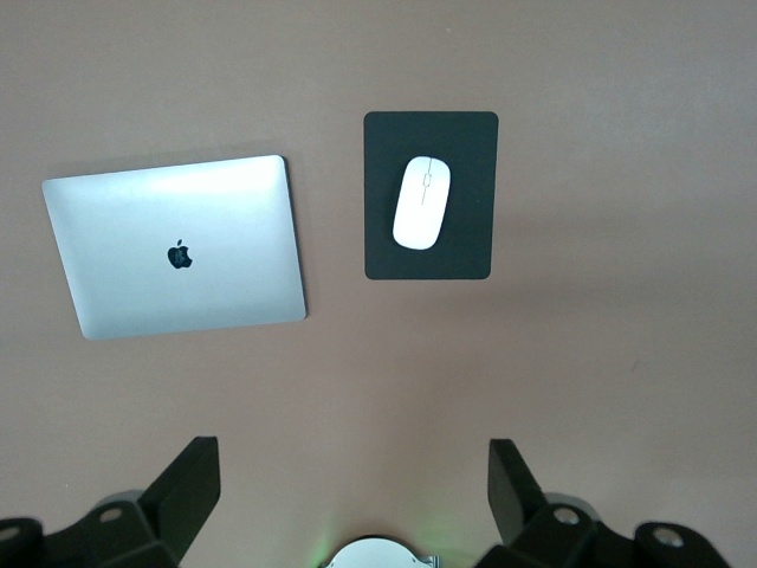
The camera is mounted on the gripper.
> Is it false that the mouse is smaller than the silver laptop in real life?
No.
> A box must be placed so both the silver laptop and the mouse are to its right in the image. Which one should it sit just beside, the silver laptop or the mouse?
The silver laptop.
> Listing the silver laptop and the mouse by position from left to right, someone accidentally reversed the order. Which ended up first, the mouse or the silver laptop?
The mouse.
